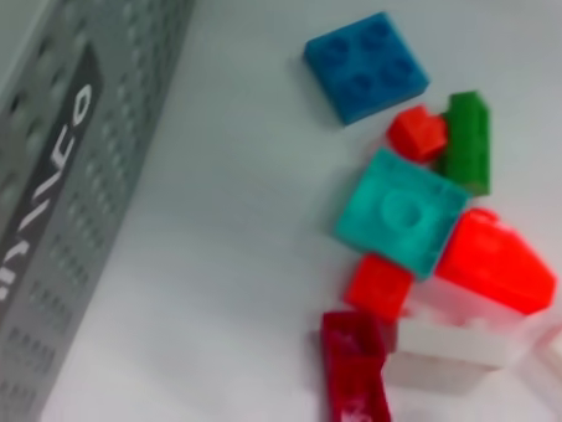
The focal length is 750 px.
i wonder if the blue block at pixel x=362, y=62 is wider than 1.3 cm Yes.
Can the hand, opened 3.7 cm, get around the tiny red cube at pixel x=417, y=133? Yes.
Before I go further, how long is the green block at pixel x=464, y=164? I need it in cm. About 3.1 cm.
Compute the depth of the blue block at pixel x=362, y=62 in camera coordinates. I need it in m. About 0.253 m.
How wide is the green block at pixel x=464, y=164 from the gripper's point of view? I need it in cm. About 1.3 cm.
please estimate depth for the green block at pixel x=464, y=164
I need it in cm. About 23.6 cm.
